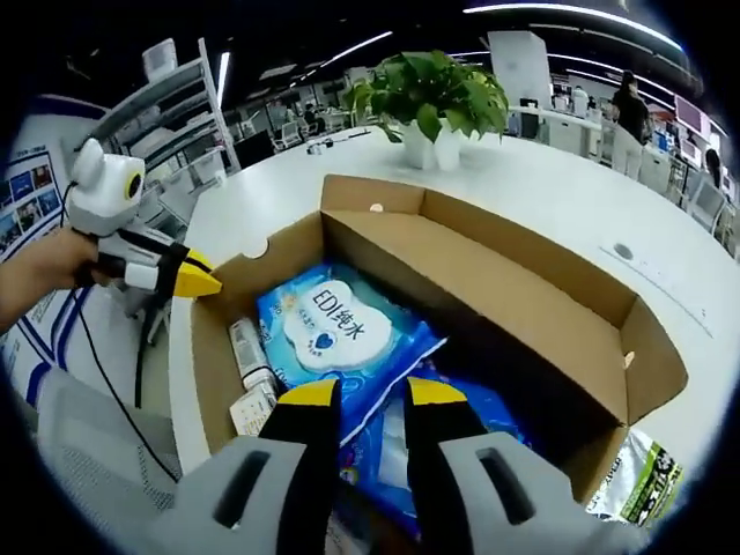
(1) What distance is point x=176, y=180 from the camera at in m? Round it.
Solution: around 1.48 m
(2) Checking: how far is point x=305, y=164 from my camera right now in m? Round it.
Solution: around 0.83 m
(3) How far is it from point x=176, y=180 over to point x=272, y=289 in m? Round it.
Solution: around 2.16 m
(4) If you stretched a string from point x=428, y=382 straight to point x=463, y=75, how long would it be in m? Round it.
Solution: around 0.54 m
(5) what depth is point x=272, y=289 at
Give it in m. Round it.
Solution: around 0.24 m
